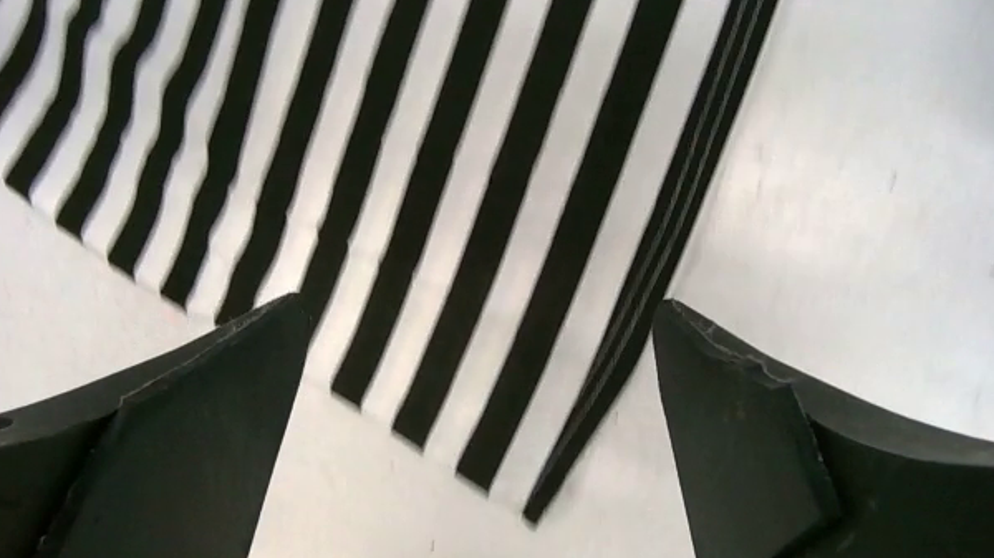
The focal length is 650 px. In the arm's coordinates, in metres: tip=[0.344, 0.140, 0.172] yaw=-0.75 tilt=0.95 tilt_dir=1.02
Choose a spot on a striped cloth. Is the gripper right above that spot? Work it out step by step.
Striped cloth: at (418, 83)
Where the gripper would land: (586, 289)
Offset right in the picture ≈ -0.083 m
Offset up in the picture ≈ 0.101 m
Picture right, in the arm's axes = (cos(yaw), sin(yaw)) = (cos(-0.75), sin(-0.75)) = (0.732, -0.682)
Picture up, in the arm's axes = (-sin(yaw), cos(yaw)) = (0.682, 0.732)
Move = offset right × picture right + offset up × picture up = -0.083 × (0.732, -0.682) + 0.101 × (0.682, 0.732) = (0.008, 0.131) m
New position = tip + move = (0.344, 0.140) + (0.008, 0.131) = (0.352, 0.271) m
Length of the move = √(0.008² + 0.131²) = 0.131 m
Lined up (within 0.02 m)? 0.131 ≥ 0.02, so no
